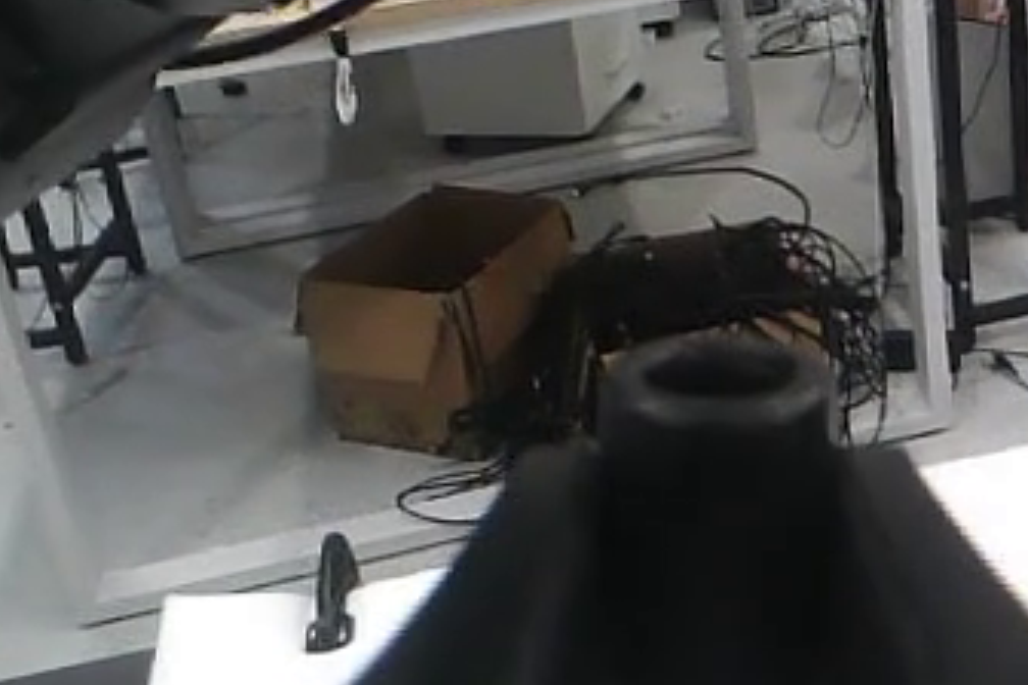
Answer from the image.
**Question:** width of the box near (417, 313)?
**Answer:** Approximately 0.46 m

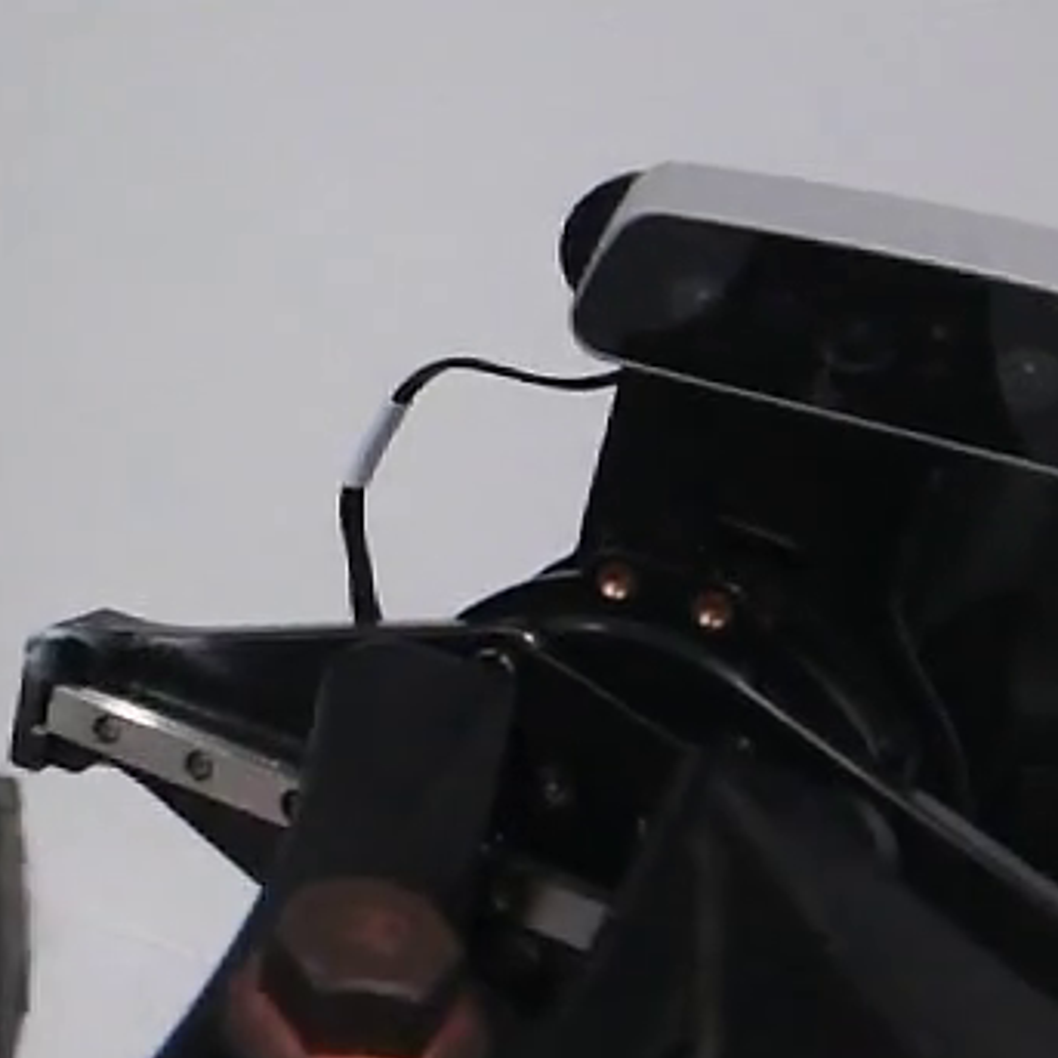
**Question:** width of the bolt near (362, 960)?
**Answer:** Approximately 0.02 m

